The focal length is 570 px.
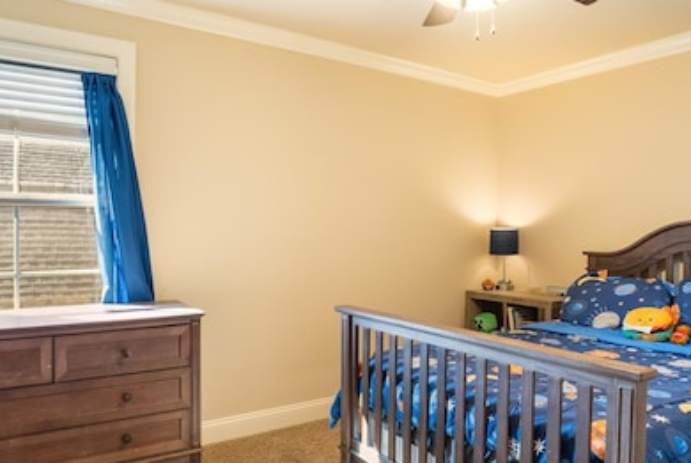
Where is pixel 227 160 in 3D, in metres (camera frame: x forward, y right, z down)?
(3.34, -0.67, -0.41)

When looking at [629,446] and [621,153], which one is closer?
[629,446]

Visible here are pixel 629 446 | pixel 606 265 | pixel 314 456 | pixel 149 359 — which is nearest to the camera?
pixel 629 446

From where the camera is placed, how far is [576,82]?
3.98m

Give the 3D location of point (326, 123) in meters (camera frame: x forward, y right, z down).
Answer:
(3.70, -0.11, -0.70)

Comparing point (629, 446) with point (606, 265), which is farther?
point (606, 265)

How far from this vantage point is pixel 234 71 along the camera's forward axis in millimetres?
3371

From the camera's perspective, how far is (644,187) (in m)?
3.57

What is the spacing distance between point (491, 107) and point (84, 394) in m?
3.52

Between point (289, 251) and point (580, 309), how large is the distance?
179 centimetres

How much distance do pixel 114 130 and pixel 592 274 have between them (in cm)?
300

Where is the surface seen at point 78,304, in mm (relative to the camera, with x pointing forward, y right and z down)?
(3001, -1354, 373)

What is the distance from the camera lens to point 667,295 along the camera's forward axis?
3077 millimetres

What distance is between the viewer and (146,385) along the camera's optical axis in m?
2.58

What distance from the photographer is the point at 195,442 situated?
2686 millimetres

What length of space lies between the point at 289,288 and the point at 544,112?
2.32 m

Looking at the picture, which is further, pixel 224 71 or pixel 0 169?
pixel 224 71

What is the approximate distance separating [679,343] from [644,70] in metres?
1.81

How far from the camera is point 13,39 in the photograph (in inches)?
110

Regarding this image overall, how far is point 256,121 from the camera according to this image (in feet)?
11.3

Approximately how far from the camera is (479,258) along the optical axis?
4.47m

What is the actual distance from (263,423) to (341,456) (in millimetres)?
821

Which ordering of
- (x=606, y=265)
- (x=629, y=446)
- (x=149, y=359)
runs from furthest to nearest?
(x=606, y=265), (x=149, y=359), (x=629, y=446)
